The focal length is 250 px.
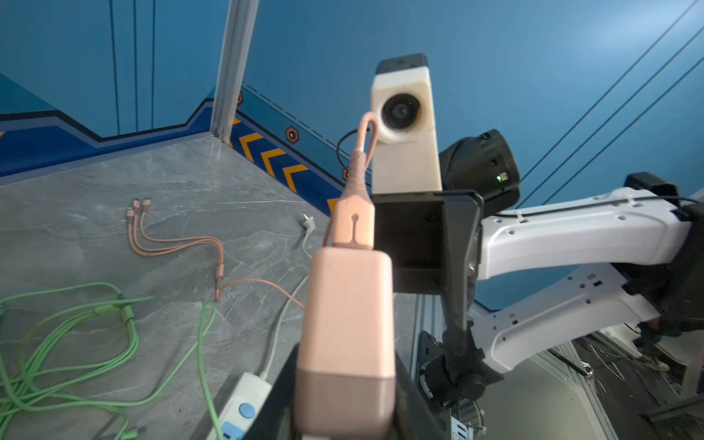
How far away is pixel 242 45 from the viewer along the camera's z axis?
25.03 inches

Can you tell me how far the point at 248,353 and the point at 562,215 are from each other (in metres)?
0.431

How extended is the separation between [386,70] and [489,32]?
0.508 metres

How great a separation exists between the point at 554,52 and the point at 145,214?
806 millimetres

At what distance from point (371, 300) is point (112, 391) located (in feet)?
1.224

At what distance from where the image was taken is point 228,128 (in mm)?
760

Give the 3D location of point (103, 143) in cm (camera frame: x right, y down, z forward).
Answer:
(-49.3, -13.7, 50.7)

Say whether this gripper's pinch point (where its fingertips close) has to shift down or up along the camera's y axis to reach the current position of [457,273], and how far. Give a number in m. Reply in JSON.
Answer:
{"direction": "up", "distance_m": 0.025}

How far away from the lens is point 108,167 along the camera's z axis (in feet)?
1.561

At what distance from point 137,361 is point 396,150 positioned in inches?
15.04

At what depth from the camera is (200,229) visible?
0.475 metres

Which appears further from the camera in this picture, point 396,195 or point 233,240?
point 233,240

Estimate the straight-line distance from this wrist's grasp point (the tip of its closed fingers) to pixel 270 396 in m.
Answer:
0.033

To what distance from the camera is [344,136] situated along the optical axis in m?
0.649

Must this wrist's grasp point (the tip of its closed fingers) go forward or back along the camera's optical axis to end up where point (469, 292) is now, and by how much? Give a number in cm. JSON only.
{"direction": "forward", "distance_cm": 6.0}

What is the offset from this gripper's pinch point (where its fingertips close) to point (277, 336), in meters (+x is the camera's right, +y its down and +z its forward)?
(-0.103, 0.128, 0.294)

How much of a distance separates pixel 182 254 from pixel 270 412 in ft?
1.458

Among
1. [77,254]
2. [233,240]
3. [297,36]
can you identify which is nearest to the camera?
[77,254]

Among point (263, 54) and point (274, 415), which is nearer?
point (274, 415)

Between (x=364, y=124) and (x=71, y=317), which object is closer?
(x=364, y=124)

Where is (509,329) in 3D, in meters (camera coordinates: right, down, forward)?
(0.238, 0.153, 0.353)

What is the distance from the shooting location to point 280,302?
0.446 meters

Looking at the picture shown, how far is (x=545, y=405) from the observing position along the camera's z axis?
57.4 cm

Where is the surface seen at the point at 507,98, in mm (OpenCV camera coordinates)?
(345, -229, 517)

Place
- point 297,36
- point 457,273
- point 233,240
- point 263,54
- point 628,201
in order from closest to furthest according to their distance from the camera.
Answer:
point 457,273
point 628,201
point 233,240
point 297,36
point 263,54

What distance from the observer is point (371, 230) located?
8.6 centimetres

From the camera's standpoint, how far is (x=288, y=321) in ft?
1.407
